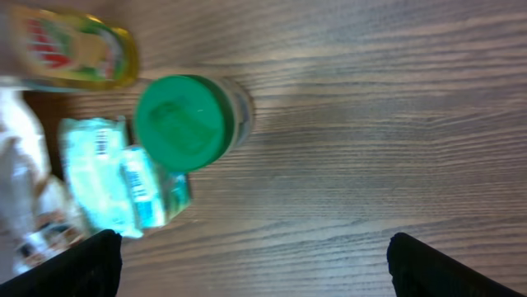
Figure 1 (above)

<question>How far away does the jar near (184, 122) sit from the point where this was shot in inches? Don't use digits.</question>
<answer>seven inches</answer>
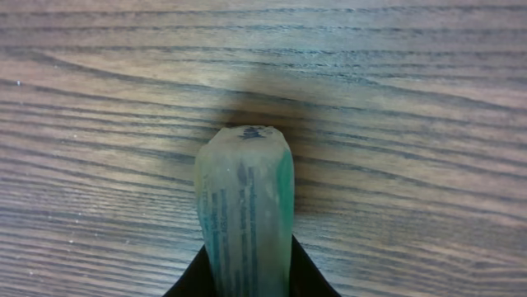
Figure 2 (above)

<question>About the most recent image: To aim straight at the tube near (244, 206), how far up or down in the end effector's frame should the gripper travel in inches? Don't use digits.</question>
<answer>up by one inch</answer>
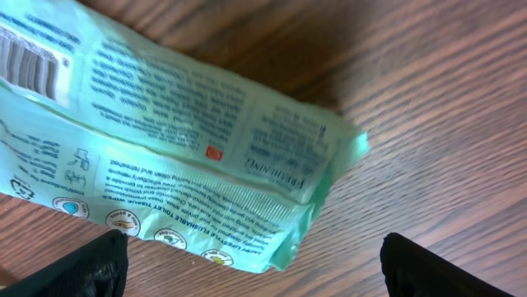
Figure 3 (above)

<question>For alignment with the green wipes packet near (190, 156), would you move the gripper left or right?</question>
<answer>left</answer>
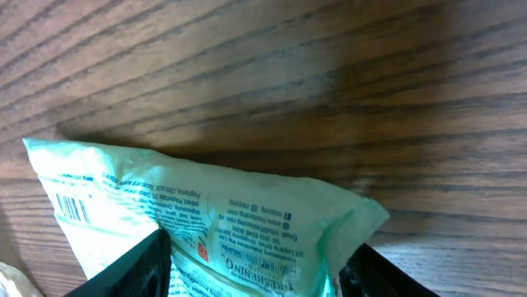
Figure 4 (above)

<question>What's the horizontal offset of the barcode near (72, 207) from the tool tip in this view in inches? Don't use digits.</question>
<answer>left by three inches</answer>
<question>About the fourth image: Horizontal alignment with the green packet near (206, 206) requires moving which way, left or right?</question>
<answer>left</answer>
